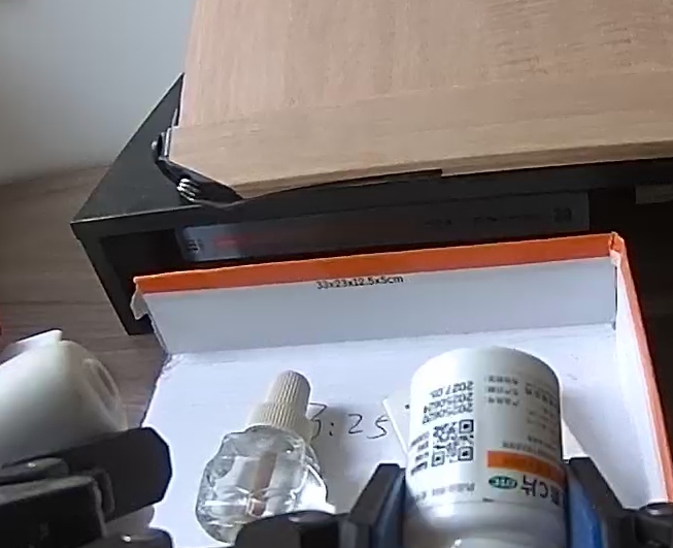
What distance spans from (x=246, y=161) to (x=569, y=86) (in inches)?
5.50

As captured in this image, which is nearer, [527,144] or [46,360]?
[46,360]

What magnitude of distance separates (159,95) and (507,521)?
0.512m

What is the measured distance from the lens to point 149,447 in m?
0.175

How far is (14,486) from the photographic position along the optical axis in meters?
0.128

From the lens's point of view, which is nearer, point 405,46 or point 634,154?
point 634,154

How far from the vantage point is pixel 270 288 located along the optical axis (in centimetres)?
35.0

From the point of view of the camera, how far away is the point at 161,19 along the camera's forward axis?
529 mm

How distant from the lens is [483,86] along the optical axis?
31.1 centimetres

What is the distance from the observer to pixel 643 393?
24.7 cm

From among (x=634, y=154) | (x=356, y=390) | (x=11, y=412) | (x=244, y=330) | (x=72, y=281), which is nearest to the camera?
(x=11, y=412)

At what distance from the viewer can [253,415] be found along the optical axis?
11.87 inches

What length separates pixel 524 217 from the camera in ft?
1.208

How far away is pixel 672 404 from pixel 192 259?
23.8cm

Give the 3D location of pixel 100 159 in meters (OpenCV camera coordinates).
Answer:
(-0.198, -0.094, 0.614)

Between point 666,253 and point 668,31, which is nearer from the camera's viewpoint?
point 668,31

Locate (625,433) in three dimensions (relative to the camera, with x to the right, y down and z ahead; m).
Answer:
(0.109, 0.062, 0.275)

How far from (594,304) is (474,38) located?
131mm

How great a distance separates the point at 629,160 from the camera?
294mm

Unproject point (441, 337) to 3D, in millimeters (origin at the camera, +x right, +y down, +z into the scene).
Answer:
(47, 29, 346)

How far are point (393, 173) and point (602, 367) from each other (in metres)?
0.120

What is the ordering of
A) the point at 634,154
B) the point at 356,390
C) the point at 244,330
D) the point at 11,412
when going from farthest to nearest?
the point at 244,330
the point at 356,390
the point at 634,154
the point at 11,412

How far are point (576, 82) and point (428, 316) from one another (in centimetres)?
12.2
